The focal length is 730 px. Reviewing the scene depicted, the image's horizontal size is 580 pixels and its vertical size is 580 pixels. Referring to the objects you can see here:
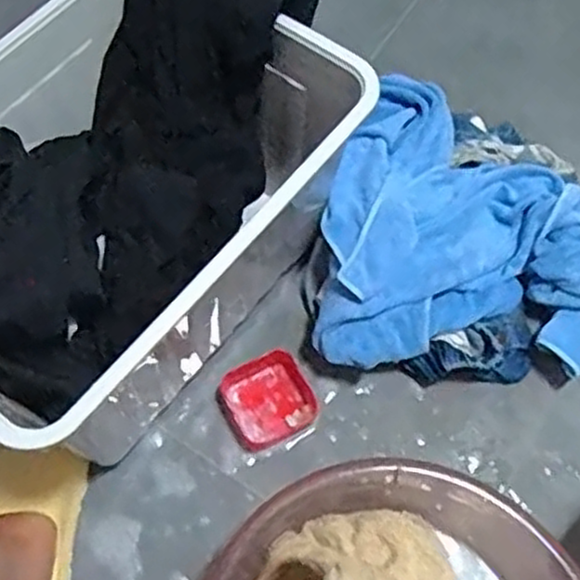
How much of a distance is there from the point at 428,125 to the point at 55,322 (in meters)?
0.49

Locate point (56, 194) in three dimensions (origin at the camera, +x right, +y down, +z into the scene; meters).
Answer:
(-0.195, -0.079, 0.594)

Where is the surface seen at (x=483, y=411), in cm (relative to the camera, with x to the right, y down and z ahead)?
(20.8, 13.0, 81.7)

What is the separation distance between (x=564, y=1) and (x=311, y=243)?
536mm

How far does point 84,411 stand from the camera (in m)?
0.52

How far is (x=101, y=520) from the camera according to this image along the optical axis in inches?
29.85

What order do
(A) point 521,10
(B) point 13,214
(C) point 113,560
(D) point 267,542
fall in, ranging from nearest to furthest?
(B) point 13,214 < (D) point 267,542 < (C) point 113,560 < (A) point 521,10

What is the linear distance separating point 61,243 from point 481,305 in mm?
449

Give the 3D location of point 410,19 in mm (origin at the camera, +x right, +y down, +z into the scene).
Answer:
(169, -382, 1025)

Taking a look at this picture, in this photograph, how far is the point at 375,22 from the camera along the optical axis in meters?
1.02

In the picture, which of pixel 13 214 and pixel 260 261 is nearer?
pixel 13 214

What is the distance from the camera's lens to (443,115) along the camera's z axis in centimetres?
88.2

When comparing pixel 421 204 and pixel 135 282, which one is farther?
pixel 421 204

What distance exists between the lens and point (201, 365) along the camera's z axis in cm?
81.6

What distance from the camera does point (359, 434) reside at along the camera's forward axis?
31.70 inches

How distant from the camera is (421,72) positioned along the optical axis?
987 millimetres

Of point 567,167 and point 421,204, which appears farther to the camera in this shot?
point 567,167

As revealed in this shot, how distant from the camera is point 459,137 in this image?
2.973 feet

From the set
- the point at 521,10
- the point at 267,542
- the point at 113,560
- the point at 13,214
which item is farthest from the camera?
the point at 521,10

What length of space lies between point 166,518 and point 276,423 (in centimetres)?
15.1

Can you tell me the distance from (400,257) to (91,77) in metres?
0.37

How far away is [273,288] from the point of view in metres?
0.86

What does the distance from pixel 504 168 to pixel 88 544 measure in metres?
0.61
